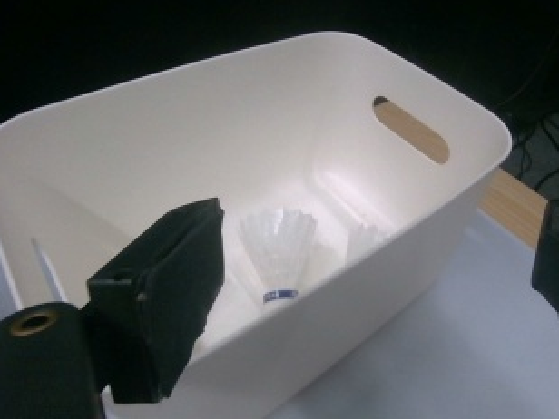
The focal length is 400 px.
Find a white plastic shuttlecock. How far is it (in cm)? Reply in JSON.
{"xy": [278, 229], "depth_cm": 35.7}
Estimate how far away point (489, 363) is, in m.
0.289
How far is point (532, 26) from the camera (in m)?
1.206
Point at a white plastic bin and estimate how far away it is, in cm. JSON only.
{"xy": [249, 127], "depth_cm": 32.4}
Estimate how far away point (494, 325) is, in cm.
31.1
